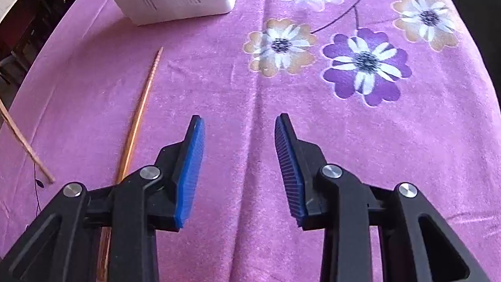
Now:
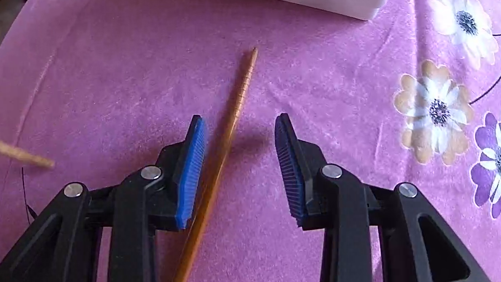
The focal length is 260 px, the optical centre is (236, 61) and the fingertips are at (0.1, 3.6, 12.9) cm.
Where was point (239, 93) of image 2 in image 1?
[152, 70]
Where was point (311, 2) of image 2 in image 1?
[191, 14]
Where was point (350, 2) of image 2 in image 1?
[209, 5]
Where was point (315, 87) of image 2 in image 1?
[193, 55]
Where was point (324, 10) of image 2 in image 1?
[202, 16]
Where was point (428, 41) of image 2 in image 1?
[272, 9]
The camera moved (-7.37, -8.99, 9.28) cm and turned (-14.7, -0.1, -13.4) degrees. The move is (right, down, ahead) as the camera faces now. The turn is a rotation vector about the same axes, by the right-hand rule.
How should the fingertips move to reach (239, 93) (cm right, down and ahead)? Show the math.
Match in image 1: (152, 70)
Lens distortion: small
Corrected for the turn = (152, 70) rotated by (14.7, 0.1, 13.4) degrees = (158, -18)
Disparity in y = -18 - 93 = -111 px
Pixels from centre = -18 - 61 = -79 px
Depth = (focal length * move down - pixels from centre * move ahead) / disparity = (260 * (-8.99) - (-79) * 9.28) / (-111) = (-2337.4 - (-733.12)) / (-111) = -1604.28 / (-111) = 14.5 cm
Right of the camera = (x - centre x) * depth / focal length = (239 - 236) * 14.5 / 260 = 0.2 cm
Down from the camera = (y - centre y) * depth / focal length = (93 - 61) * 14.5 / 260 = 1.8 cm
From the fingertips = (right, down, depth) - fingertips = (0.2, 1.8, 14.5) - (0.1, 3.6, 12.9) = (0.1, -1.8, 1.6) cm
If I closed now, would that point be between the fingertips? no
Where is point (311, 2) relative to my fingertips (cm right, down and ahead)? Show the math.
Match in image 1: (191, 14)
Lens distortion: small
Corrected for the turn = (191, 14) rotated by (14.7, 0.1, 13.4) degrees = (209, -70)
Disparity in x = 209 - 311 = -102 px
Pixels from centre = 209 - 236 = -27 px
Depth = (focal length * move right - pixels from centre * move ahead) / disparity = (260 * (-7.37) - (-27) * 9.28) / (-102) = (-1916.2 - (-250.56)) / (-102) = -1665.64 / (-102) = 16.3 cm
Right of the camera: about 5.0 cm
Down from the camera: about -3.9 cm
From the fingertips = (right, down, depth) - fingertips = (5.0, -3.9, 16.3) - (0.1, 3.6, 12.9) = (4.9, -7.5, 3.4) cm
If I closed now, would that point be between the fingertips? no
